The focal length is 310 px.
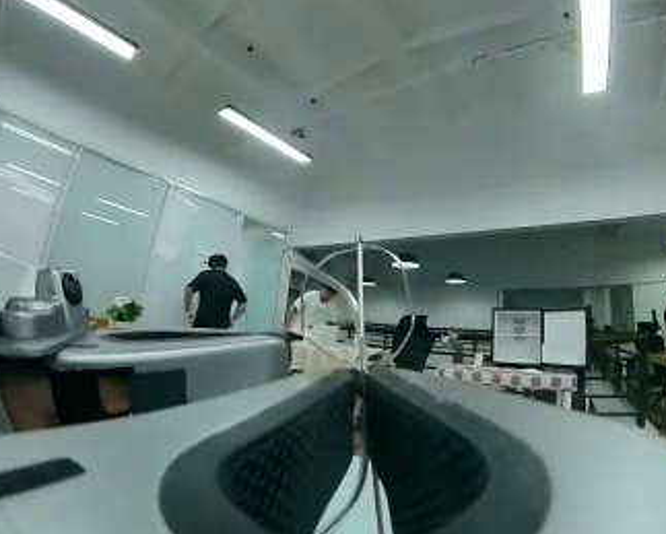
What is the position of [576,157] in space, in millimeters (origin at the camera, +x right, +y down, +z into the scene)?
(2591, -1101, 2607)

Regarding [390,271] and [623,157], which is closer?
[623,157]

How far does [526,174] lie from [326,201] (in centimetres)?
290.3

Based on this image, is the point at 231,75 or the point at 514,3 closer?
the point at 514,3

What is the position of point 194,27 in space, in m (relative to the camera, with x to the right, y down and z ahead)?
(-1.422, -2.288, 2.410)

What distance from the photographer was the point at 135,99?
298.0 centimetres

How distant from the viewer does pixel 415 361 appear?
2715 mm

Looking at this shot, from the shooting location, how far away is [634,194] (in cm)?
221.1

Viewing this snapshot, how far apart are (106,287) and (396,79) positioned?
385.8 centimetres

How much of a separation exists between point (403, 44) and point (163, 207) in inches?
124.77

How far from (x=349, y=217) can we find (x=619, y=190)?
3383 mm

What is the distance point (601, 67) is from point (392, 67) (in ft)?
6.796

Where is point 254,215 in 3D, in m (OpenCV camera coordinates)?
(-1.142, -0.729, 4.417)

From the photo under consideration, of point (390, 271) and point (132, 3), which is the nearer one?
point (132, 3)

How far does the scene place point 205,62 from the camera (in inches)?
113.58

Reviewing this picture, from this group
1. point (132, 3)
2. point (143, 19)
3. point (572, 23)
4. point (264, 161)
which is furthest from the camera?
point (264, 161)

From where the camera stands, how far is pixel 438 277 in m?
6.096

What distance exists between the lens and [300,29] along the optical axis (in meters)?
2.524

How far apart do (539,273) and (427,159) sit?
3.192 metres

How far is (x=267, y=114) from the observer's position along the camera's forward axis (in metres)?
3.761

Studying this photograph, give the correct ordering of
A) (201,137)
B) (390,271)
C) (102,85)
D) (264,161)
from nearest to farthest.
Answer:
(102,85), (201,137), (264,161), (390,271)

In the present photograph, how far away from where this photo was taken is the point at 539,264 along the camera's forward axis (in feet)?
16.319

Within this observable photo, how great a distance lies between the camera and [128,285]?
3.093 meters
